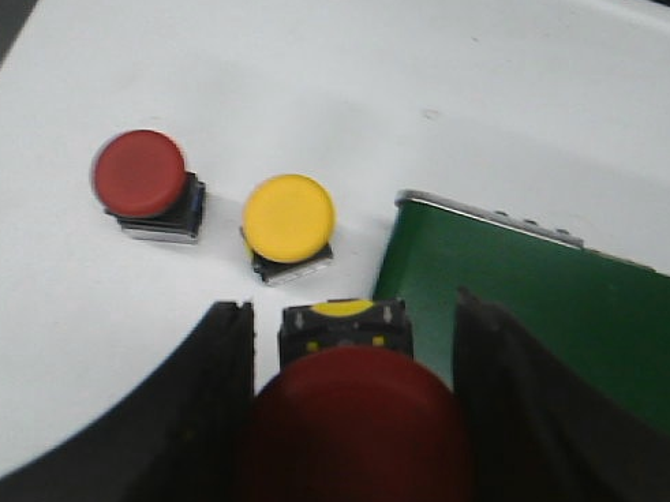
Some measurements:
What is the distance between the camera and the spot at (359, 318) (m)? 0.136 m.
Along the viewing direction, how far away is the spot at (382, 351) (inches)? 4.4 in.
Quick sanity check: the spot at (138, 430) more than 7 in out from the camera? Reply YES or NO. NO.
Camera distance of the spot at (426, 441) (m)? 0.104 m.
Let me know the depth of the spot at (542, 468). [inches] 3.2 in.
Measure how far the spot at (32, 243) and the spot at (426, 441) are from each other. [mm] 292 mm.
